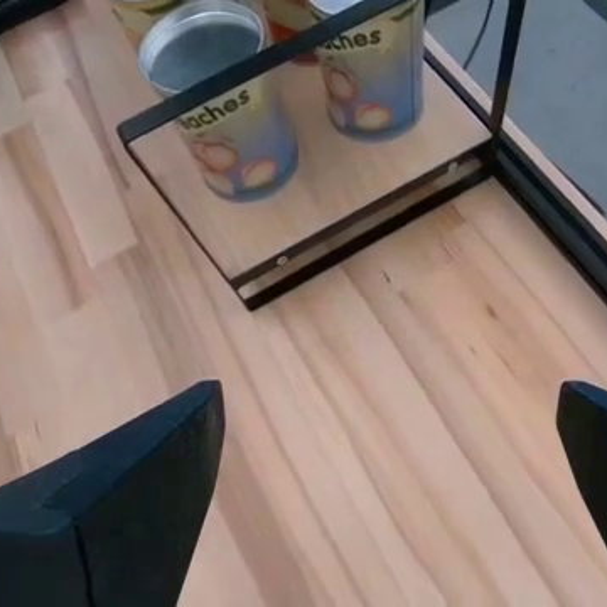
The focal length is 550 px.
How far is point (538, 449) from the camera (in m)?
0.327
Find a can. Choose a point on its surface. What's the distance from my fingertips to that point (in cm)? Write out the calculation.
Where the fingertips would meet: pixel (399, 401), depth ≈ 10.9 cm
Can: pixel (373, 58), depth ≈ 30.9 cm
Ahead = object depth − fingertip depth = 30.9 − 10.9 = 20.0 cm
Right of the fingertips ≈ 0.5 cm
Down from the fingertips ≈ -15.9 cm
Total distance = √(ahead² + right² + down²) = √(20.0² + 0.5² + (-15.9)²) = 25.6 cm
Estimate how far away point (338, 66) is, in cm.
32.3
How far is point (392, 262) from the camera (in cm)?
38.7
